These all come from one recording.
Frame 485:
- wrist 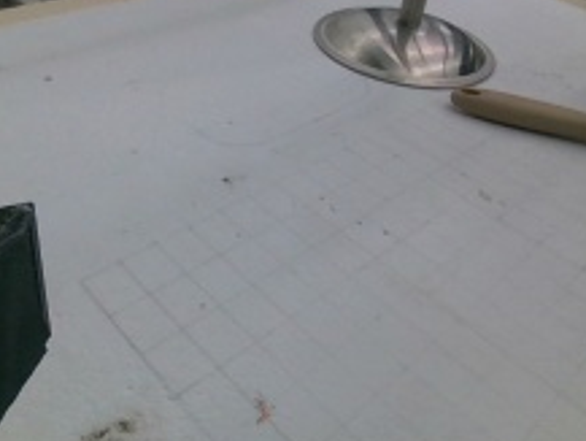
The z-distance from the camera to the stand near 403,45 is 472 mm.
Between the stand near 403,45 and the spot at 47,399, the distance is 378 mm.
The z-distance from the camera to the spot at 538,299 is 284 mm.
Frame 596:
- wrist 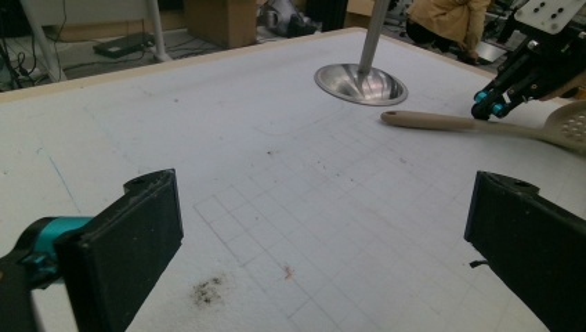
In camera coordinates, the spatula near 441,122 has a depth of 390 mm.
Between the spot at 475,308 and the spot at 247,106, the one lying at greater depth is the spot at 247,106.
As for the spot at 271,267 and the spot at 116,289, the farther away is the spot at 271,267.
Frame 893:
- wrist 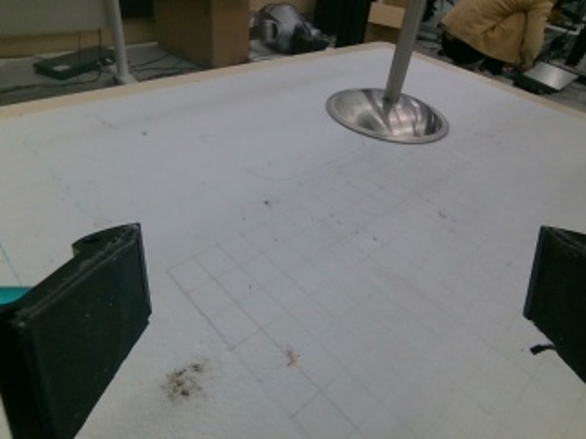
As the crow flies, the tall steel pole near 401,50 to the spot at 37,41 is 2214 mm.
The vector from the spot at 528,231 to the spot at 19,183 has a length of 414 mm.
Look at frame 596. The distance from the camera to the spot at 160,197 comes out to 82 mm.
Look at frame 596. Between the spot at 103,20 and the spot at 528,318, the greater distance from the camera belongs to the spot at 103,20.
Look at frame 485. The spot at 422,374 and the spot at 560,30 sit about 473 mm from each other.
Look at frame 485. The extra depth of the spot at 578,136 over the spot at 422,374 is 163 mm.
